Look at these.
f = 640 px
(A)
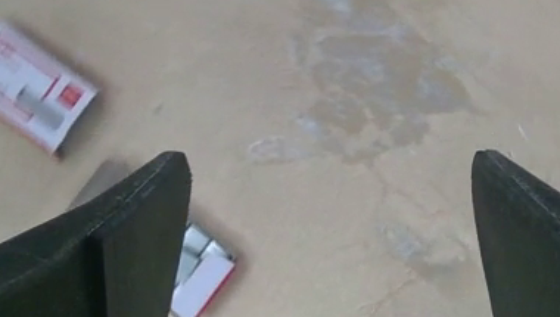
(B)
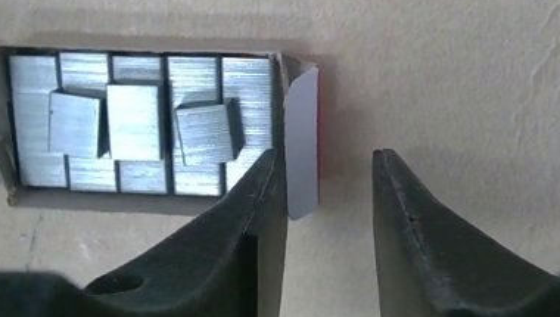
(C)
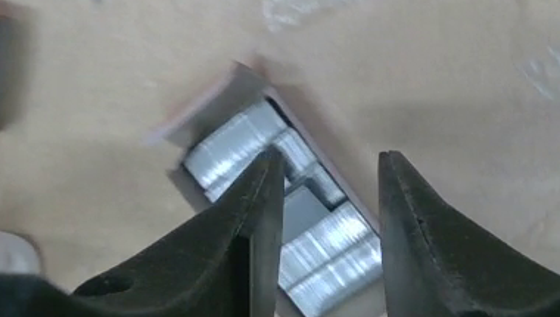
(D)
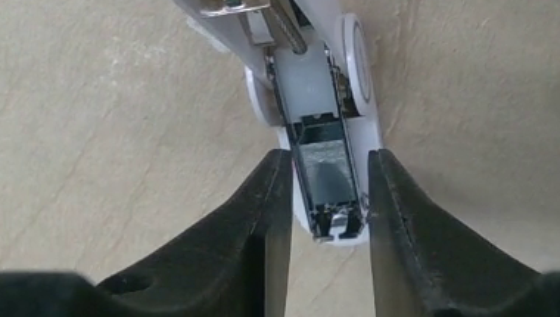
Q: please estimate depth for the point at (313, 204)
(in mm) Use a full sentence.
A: The range from the camera to the point at (313, 204) is 171 mm.
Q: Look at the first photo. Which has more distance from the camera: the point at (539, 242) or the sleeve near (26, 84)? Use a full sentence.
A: Between the point at (539, 242) and the sleeve near (26, 84), the one that lies farther from the camera is the sleeve near (26, 84).
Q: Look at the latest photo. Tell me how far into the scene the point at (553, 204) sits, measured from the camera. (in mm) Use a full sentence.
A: The distance between the lens and the point at (553, 204) is 176 mm.
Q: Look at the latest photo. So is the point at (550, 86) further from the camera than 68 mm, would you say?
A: yes
